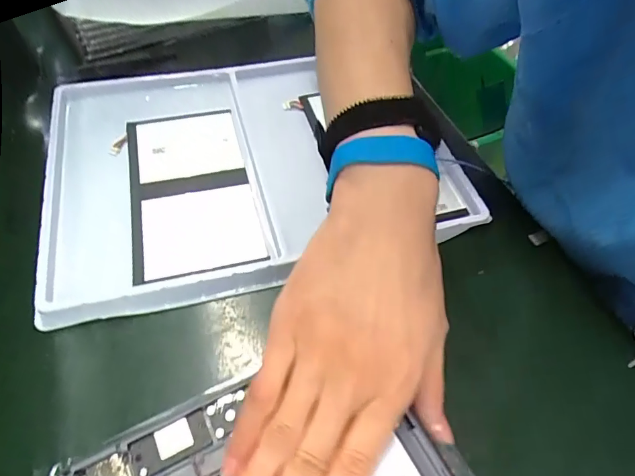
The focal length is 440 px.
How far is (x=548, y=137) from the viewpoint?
288mm

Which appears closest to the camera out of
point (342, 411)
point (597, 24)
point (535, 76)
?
point (342, 411)

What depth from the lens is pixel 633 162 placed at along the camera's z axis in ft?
0.824

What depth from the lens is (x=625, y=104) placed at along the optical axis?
0.802 feet

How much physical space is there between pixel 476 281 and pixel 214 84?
289mm

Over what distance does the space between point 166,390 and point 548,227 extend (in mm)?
281

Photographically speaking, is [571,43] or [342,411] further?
[571,43]

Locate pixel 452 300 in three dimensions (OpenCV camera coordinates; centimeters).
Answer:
(10.7, 5.0, 35.2)

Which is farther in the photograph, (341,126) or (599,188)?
(599,188)

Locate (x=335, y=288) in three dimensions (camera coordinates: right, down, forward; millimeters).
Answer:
(9, 25, 218)

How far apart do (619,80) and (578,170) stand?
0.060 metres

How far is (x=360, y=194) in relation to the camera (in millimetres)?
226

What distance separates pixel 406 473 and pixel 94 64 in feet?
1.457

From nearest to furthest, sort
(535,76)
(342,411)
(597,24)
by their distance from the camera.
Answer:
(342,411)
(597,24)
(535,76)

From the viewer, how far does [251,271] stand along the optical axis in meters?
0.297

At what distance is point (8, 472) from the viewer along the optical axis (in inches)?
8.90

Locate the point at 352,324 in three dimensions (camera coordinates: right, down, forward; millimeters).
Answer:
(17, 41, 210)

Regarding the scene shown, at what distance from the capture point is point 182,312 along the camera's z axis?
288mm

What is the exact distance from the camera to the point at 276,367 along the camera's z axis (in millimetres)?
214

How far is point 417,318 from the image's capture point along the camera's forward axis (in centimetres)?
22.6

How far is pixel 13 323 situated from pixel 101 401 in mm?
81

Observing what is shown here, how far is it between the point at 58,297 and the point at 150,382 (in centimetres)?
8.0
